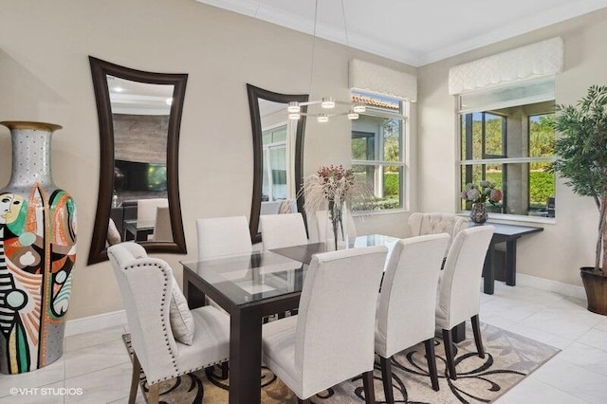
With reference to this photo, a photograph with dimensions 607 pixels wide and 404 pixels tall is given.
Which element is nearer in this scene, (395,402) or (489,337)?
(395,402)

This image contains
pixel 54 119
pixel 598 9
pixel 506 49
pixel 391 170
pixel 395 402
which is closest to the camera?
pixel 395 402

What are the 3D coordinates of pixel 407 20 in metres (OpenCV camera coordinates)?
(1.23, -2.15, 4.29)

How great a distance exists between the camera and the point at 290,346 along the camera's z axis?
1871 millimetres

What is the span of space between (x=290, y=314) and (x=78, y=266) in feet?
6.12

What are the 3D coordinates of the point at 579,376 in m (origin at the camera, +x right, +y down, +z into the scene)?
(1.85, 1.17, 2.43)

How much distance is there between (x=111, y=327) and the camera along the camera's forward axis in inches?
128

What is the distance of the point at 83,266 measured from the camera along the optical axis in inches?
123

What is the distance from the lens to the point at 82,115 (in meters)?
3.07

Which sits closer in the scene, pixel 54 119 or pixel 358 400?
pixel 358 400

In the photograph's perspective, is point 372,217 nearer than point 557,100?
No

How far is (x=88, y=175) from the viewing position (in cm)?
311

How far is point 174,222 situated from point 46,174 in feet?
3.85

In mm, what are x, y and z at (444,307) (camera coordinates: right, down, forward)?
(938, 705, 2416)

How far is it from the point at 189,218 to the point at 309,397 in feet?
7.91

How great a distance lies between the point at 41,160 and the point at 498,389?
11.3 feet

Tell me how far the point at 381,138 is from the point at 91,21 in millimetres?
3813

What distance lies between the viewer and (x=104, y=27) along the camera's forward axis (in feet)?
10.3

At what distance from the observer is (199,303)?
2594mm

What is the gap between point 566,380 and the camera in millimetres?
2381

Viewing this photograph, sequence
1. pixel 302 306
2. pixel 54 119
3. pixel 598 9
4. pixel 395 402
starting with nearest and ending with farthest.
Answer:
pixel 302 306 → pixel 395 402 → pixel 54 119 → pixel 598 9

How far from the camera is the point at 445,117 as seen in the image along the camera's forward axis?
5270mm

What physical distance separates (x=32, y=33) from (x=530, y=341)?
15.4 ft
